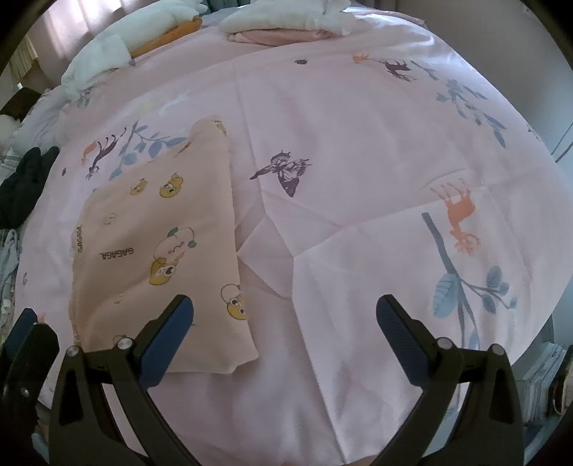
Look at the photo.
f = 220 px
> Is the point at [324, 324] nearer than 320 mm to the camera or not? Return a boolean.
True
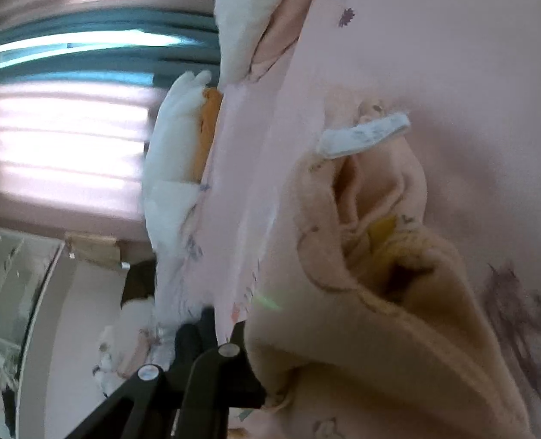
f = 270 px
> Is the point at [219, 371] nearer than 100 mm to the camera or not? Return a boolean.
True
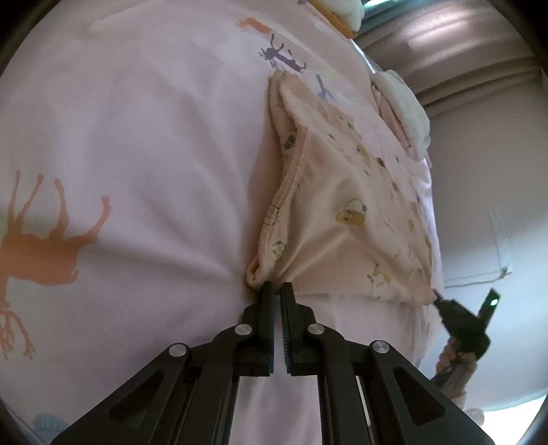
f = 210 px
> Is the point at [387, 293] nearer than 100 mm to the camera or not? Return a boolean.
False
